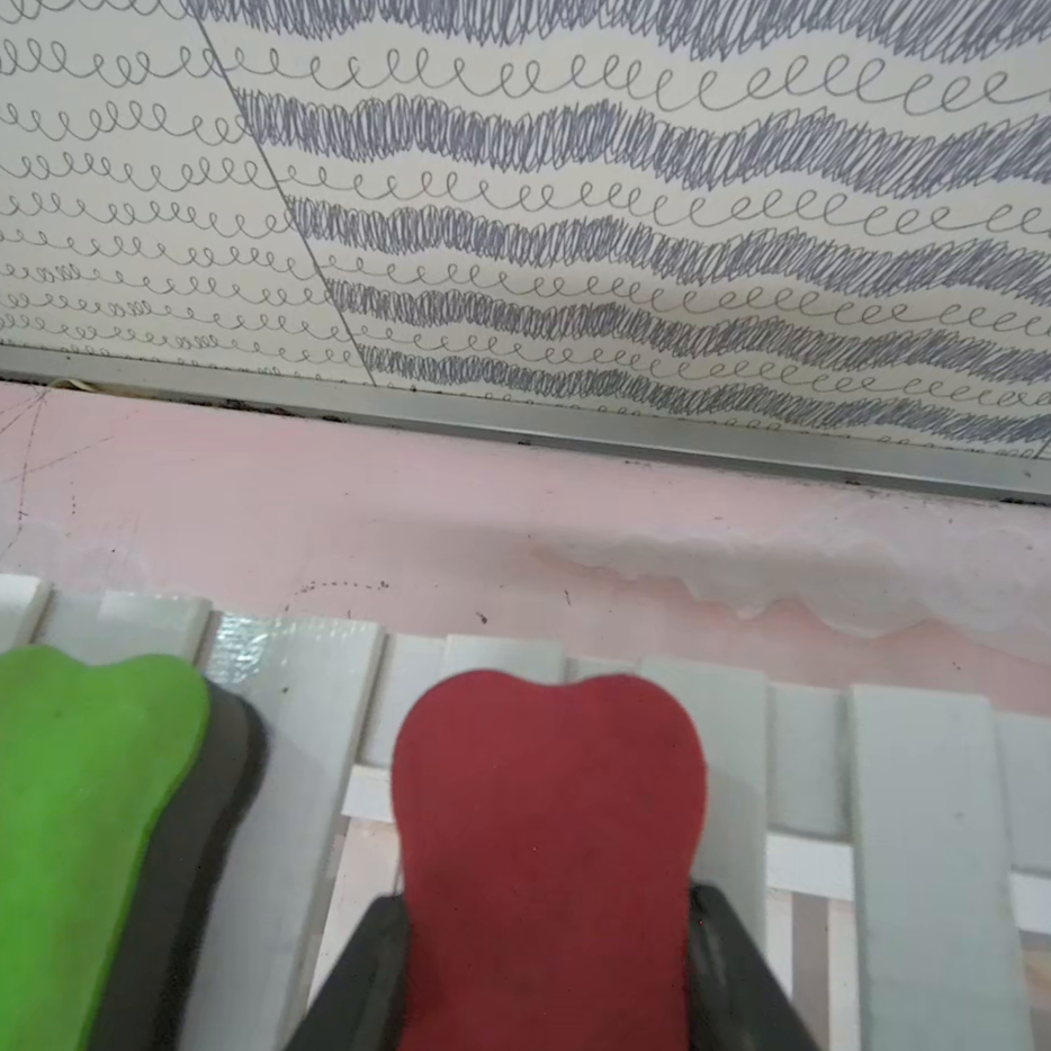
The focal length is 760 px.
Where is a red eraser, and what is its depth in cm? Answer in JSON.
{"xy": [542, 783], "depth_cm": 9.3}
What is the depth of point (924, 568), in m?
0.405
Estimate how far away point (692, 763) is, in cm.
9.3
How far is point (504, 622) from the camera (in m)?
0.419
